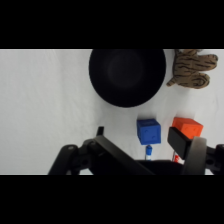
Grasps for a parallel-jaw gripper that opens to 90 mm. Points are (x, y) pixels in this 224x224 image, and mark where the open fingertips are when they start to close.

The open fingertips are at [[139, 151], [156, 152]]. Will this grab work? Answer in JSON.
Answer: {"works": true}

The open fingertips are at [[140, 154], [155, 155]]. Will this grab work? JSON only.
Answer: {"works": true}

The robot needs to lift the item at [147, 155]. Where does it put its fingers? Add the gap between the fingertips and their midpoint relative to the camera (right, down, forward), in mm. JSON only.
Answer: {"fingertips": [[142, 152], [153, 152]], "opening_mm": 39, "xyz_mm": [119, 130, 403]}

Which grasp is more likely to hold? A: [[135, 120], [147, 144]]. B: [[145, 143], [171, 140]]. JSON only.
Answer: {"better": "A", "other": "slips"}

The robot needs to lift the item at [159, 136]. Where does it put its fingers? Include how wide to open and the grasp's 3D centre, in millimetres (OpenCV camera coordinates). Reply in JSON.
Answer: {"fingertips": [[134, 132], [161, 128]], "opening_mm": 83, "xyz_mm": [106, 51, 362]}

